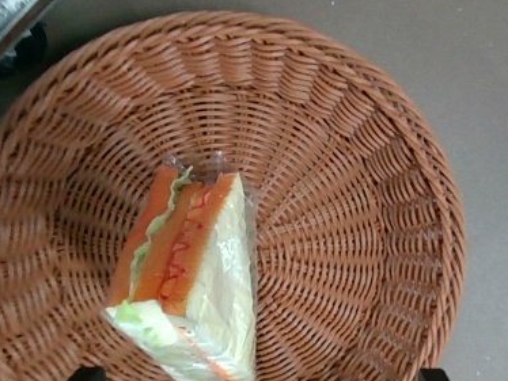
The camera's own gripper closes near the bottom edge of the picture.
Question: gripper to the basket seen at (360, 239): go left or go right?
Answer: Hmm, right.

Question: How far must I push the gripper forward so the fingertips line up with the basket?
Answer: Estimated 19.3 cm.

